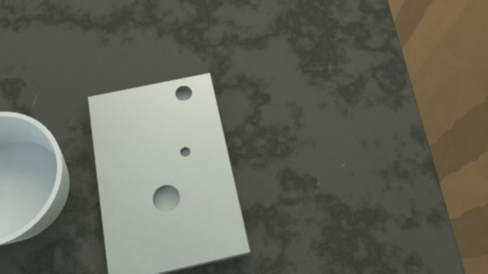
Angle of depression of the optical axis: 69 degrees
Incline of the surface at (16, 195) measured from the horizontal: 0 degrees
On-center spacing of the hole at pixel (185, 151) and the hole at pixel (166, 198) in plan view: 36 millimeters
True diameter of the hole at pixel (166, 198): 19 millimeters
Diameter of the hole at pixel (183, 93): 13 millimeters
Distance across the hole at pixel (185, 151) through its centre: 8 millimeters
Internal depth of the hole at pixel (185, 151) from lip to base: 6 millimeters
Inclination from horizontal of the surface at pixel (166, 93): 0 degrees
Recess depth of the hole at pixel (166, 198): 8 millimeters
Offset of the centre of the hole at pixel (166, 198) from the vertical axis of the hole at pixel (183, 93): 82 millimeters
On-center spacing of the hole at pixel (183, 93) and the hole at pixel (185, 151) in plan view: 47 millimeters
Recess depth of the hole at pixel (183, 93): 8 millimeters
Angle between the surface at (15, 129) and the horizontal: 77 degrees
